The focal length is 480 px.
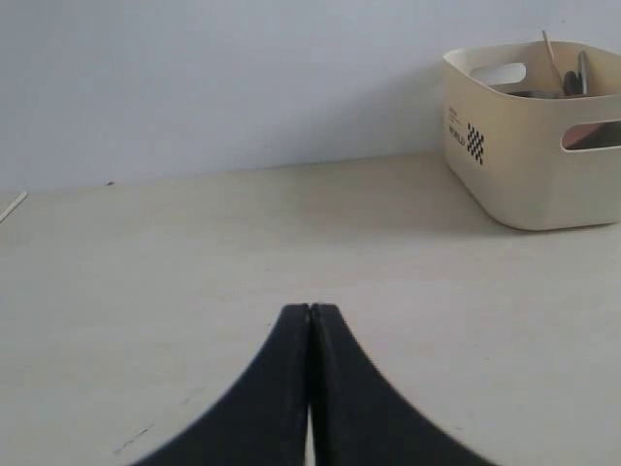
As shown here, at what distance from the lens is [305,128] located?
2.214ft

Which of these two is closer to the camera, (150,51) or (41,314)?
(41,314)

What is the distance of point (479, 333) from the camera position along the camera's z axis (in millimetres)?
381

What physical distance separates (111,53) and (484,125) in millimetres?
459

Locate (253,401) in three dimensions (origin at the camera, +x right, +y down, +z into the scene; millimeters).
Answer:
(-8, 29, 74)

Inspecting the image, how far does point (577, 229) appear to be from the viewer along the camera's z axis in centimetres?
49.6

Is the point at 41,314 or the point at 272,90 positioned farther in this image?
the point at 272,90

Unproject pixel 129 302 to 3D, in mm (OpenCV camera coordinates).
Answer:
(-170, 86, 455)

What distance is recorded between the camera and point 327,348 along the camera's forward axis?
92 mm

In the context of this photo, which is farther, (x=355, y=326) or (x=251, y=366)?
(x=355, y=326)

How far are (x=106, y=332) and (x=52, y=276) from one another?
0.13 meters

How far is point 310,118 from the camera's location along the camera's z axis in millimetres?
669

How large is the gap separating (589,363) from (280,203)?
0.37 meters

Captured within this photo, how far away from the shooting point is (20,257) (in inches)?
21.36

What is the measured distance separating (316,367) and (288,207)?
500 millimetres

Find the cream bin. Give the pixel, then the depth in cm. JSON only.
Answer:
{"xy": [529, 146], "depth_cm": 44.7}

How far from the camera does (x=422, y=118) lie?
2.227 feet

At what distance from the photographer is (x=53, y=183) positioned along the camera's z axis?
2.275 ft
